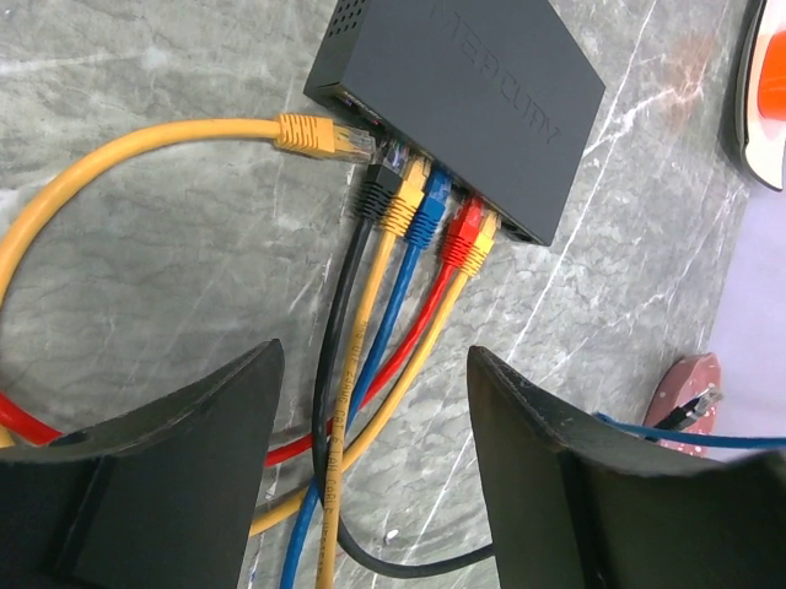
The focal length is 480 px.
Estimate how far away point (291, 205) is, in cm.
18.8
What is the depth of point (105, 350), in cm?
15.4
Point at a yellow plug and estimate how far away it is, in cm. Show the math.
Pixel: (310, 135)
Edges: (323, 157), (328, 118)
Span in pixels = sqrt((328 - 323)^2 + (157 - 118)^2) = 39 px
Real span ≈ 1.4 cm
Depth = focal length * real span / span in pixels = 480 * 1.4 / 39 = 17.2 cm
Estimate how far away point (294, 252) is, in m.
0.192
